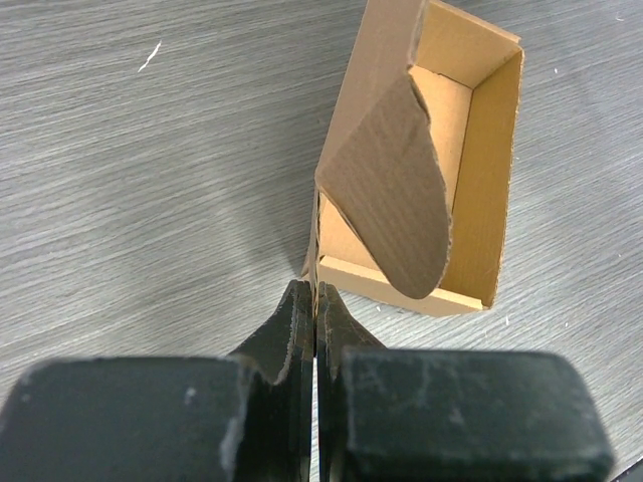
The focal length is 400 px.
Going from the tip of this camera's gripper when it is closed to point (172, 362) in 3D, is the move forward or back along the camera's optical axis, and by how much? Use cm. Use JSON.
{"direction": "back", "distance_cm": 11.5}

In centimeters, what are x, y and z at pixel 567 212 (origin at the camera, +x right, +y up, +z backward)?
(18.7, 2.3, -29.9)

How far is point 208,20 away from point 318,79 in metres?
0.082

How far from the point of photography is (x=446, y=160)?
0.277 meters

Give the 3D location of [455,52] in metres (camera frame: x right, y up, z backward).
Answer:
(0.090, 0.129, -0.265)

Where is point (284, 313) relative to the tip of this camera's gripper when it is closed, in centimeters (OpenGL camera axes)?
(-0.7, -0.1, 4.2)

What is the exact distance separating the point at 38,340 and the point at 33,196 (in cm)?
7.9

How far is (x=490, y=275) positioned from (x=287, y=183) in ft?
0.433

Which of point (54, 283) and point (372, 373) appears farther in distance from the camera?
point (54, 283)

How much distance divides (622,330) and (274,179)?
0.279 m

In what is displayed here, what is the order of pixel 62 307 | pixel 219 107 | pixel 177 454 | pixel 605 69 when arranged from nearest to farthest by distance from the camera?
pixel 177 454
pixel 62 307
pixel 219 107
pixel 605 69

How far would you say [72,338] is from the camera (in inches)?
8.28

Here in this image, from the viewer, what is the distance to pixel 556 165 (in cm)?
30.4

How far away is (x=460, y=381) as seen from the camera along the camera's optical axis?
3.3 centimetres

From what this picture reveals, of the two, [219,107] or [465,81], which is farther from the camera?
[465,81]

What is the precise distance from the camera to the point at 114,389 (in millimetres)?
32

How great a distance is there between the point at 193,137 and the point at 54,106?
0.079 metres

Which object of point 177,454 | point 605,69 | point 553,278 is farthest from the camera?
point 605,69

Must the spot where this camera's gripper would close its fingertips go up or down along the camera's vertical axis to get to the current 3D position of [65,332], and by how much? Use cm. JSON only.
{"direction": "down", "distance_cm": 3.0}

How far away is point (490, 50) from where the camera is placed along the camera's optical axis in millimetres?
256

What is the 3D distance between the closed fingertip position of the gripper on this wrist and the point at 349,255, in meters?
0.095

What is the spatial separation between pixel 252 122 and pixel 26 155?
130mm

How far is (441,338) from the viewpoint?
0.847 ft

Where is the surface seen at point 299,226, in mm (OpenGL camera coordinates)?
(-14, 11, -249)

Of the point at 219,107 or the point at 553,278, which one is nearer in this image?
the point at 219,107

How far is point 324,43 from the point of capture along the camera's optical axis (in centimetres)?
27.5

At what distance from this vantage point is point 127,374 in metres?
0.033
